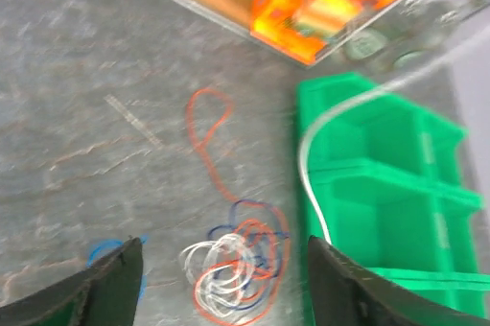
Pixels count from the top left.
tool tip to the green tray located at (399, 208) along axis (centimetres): 23.8
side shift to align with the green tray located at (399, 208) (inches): 9.3 right
